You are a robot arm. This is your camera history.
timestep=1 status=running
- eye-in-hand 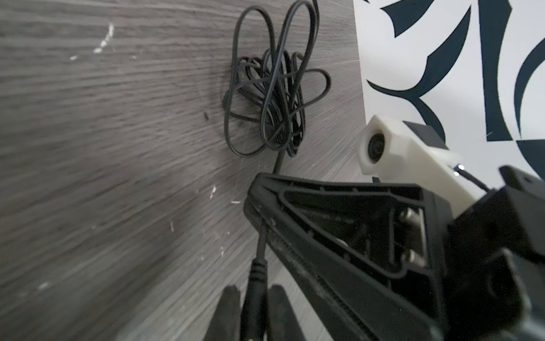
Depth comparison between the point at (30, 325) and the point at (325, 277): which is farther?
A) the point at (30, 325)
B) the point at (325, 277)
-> B
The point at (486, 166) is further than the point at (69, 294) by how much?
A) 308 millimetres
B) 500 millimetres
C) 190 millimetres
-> A
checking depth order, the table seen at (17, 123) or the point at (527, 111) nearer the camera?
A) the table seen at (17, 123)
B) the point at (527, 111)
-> A
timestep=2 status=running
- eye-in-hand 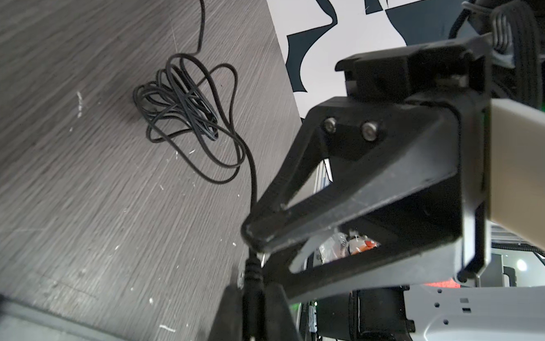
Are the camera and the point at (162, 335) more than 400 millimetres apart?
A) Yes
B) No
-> B
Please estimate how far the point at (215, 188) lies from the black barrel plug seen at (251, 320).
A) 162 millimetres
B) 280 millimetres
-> A
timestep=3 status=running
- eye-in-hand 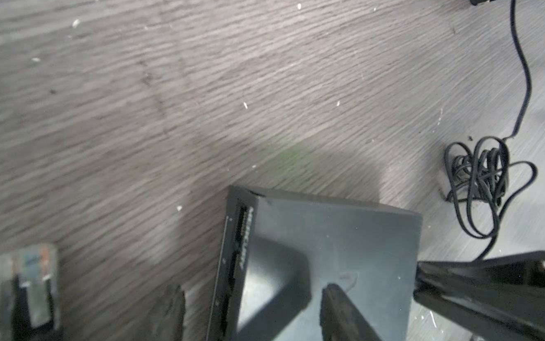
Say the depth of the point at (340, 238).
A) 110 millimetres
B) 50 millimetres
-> A
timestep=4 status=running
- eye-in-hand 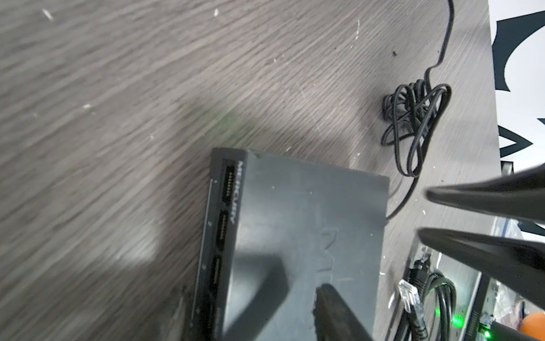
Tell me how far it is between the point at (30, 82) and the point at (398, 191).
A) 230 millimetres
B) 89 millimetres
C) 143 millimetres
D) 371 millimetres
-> A
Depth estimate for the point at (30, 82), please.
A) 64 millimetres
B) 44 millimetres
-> A
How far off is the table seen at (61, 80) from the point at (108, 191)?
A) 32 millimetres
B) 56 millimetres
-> A
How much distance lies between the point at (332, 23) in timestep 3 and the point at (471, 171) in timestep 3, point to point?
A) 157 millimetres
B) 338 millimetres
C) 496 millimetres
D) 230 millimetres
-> A
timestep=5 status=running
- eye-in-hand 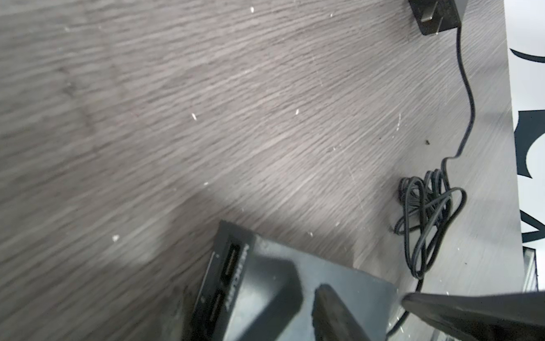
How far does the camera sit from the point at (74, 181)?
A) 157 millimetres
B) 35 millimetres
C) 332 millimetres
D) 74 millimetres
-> D
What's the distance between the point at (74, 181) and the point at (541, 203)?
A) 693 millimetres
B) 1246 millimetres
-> A
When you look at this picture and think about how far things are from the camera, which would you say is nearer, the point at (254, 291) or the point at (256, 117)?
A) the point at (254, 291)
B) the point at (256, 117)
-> A
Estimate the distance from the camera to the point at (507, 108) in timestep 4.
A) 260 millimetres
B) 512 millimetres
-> B
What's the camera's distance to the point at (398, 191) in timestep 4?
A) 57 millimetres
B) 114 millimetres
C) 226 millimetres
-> C
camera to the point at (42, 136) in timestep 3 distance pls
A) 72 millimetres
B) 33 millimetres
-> A
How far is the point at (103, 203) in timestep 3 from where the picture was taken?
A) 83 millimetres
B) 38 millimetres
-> A
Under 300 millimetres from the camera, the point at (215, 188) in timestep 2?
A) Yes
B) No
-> A
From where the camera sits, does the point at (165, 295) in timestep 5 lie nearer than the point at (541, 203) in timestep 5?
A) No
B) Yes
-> B
